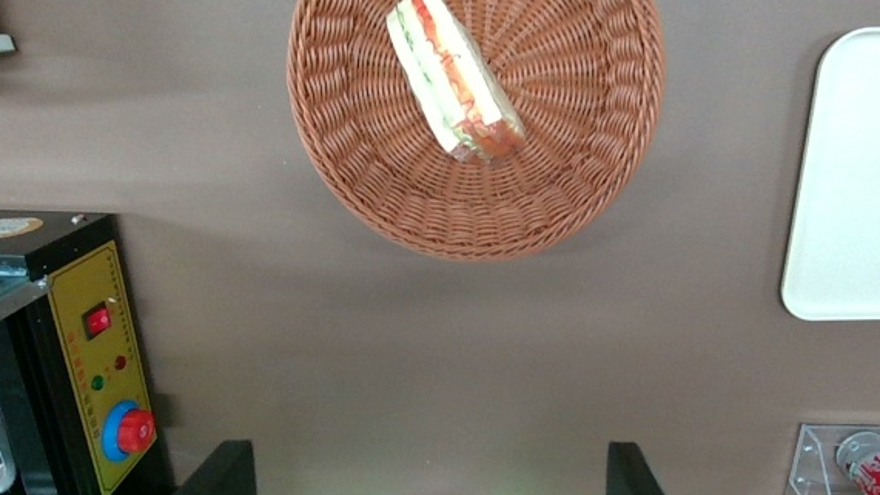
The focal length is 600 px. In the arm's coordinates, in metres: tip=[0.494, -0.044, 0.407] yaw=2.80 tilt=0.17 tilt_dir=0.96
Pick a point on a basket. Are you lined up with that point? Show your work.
Basket: at (570, 191)
Spot straight below the gripper: (483, 174)
Offset right in the picture: about 0.076 m
Offset up in the picture: about -0.011 m
Picture right, in the arm's axes = (cos(yaw), sin(yaw)) = (cos(2.80), sin(2.80)) = (-0.942, 0.335)
Picture up, in the arm's axes = (-sin(yaw), cos(yaw)) = (-0.335, -0.942)
Move = offset right * picture right + offset up * picture up = 0.076 * (-0.942, 0.335) + (-0.011) * (-0.335, -0.942) = (-0.068, 0.036) m
New position = tip + move = (0.494, -0.044) + (-0.068, 0.036) = (0.426, -0.008) m
Distance to move = sqrt((-0.068)^2 + 0.036^2) = 0.077 m
Lined up (within 0.02 m)? 0.077 >= 0.02, so no
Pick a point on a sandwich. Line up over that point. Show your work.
Sandwich: at (453, 74)
Spot straight below the gripper: (483, 174)
Offset right in the picture: about -0.017 m
Offset up in the picture: about 0.089 m
Picture right, in the arm's axes = (cos(yaw), sin(yaw)) = (cos(2.80), sin(2.80)) = (-0.942, 0.335)
Picture up, in the arm's axes = (-sin(yaw), cos(yaw)) = (-0.335, -0.942)
Move = offset right * picture right + offset up * picture up = -0.017 * (-0.942, 0.335) + 0.089 * (-0.335, -0.942) = (-0.014, -0.090) m
New position = tip + move = (0.494, -0.044) + (-0.014, -0.090) = (0.480, -0.134) m
Distance to move = sqrt((-0.014)^2 + (-0.090)^2) = 0.091 m
Lined up already (within 0.02 m)? 0.091 >= 0.02, so no
